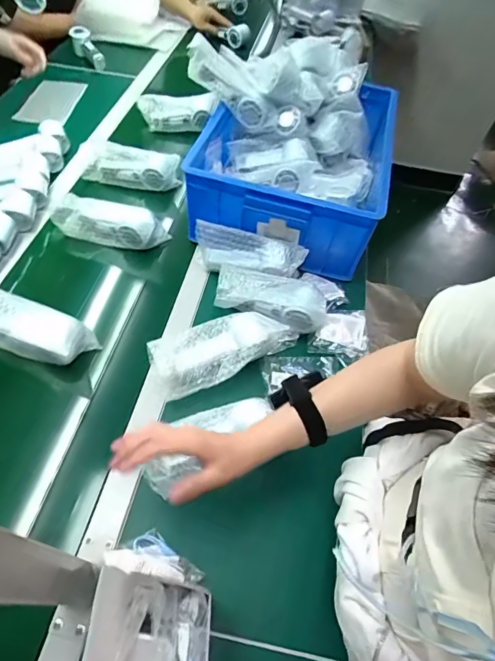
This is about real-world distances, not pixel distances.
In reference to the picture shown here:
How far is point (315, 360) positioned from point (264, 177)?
36.4 centimetres

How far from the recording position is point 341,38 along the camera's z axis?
1.214m

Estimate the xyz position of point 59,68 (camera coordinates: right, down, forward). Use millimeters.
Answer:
(-543, -756, 1147)

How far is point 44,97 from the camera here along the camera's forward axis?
110.9 centimetres

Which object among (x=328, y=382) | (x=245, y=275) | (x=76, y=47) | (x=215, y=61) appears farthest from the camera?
(x=76, y=47)

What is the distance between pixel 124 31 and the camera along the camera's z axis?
122.9cm

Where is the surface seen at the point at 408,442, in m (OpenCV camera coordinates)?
(0.177, 0.123, 0.436)

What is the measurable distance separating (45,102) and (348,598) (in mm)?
1342

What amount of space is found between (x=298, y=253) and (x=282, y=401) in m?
0.334

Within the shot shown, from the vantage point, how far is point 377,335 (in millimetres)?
1189

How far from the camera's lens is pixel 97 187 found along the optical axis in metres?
0.868

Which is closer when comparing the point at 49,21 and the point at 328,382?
the point at 328,382

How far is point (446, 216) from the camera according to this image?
2.017m

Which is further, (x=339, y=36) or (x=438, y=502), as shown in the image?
(x=339, y=36)

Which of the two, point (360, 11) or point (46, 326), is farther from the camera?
point (360, 11)

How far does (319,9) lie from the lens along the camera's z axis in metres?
1.241

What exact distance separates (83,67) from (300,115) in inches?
30.17

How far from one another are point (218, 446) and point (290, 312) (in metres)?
0.302

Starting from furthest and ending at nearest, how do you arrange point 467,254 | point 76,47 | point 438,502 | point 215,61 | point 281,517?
point 467,254 → point 76,47 → point 215,61 → point 281,517 → point 438,502

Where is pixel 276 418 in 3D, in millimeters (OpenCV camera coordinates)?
(31, 95, 427)

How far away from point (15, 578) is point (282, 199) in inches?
22.63

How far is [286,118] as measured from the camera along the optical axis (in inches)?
30.66

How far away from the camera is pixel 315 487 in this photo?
569mm
